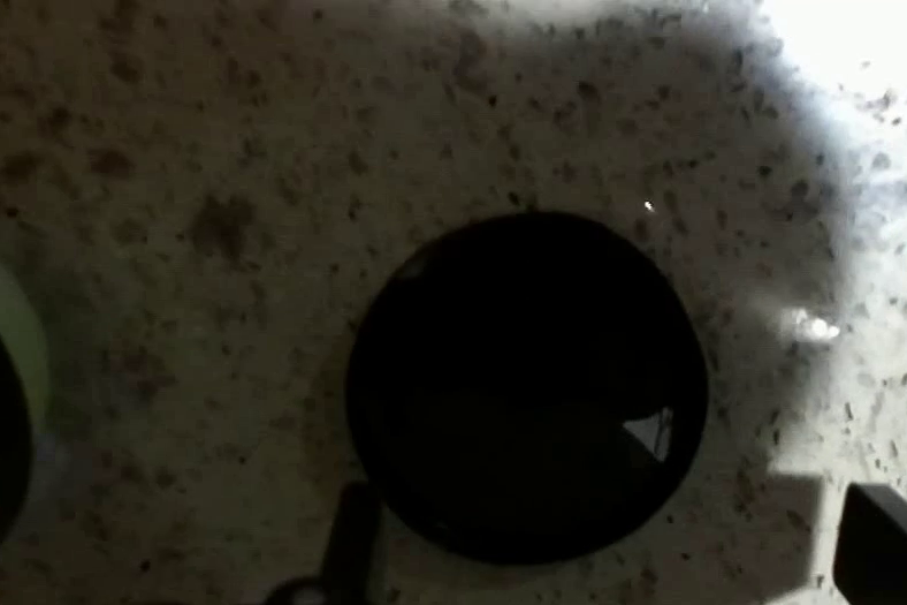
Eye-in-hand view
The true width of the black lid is 3.0 in.
